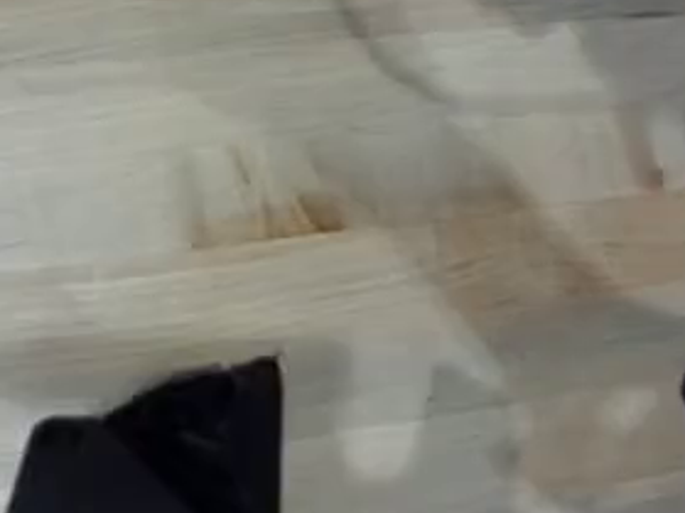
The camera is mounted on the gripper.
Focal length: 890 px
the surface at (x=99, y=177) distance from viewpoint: 39.6 cm
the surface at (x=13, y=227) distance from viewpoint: 38.4 cm
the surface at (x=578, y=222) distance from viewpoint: 44.6 cm
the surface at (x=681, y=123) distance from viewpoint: 46.7 cm
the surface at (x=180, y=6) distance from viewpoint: 41.8 cm
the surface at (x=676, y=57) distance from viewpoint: 47.3 cm
